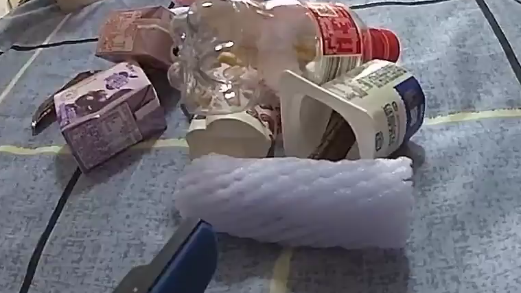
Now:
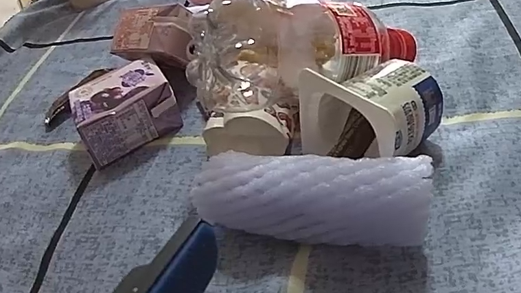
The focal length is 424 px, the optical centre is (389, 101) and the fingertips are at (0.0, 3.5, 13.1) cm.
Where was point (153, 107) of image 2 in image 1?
[137, 109]
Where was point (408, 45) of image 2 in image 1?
[391, 45]
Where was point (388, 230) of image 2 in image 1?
[370, 233]
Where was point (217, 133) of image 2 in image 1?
[200, 135]
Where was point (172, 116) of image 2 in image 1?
[156, 119]
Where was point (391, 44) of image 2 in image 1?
[373, 44]
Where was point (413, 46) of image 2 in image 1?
[396, 46]
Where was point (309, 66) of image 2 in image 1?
[290, 68]
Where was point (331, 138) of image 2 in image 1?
[313, 139]
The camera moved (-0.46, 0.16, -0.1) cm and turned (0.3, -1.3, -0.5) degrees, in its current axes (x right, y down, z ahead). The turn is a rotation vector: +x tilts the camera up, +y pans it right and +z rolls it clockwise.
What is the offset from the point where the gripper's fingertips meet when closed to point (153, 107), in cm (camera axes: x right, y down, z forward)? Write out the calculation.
Same point in image 1: (137, 109)
Lens distortion: too large to triangulate
Estimated depth ≈ 23.7 cm
Right of the camera ≈ -14.9 cm
Down from the camera ≈ 0.4 cm
Offset = (right, down, depth) - fingertips = (-14.9, 0.4, 23.7) - (0.0, 3.5, 13.1) = (-14.9, -3.1, 10.6) cm
Would closing now pinch that exact spot? no
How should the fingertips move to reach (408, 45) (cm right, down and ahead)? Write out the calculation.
Same point in image 1: (391, 45)
Lens distortion: small
Corrected for the turn = (391, 45) rotated by (-0.3, 1.3, 0.5) degrees = (401, 47)
Parallax in x = 401 - 408 = -7 px, too small to triangulate
Estimated depth ≈ 28.8 cm
Right of the camera = (x - centre x) · depth / focal length = (408 - 389) · 28.8 / 424 = 1.3 cm
Down from the camera = (y - centre y) · depth / focal length = (45 - 101) · 28.8 / 424 = -3.8 cm
Offset = (right, down, depth) - fingertips = (1.3, -3.8, 28.8) - (0.0, 3.5, 13.1) = (1.3, -7.3, 15.7) cm
Would closing now pinch that exact spot? no
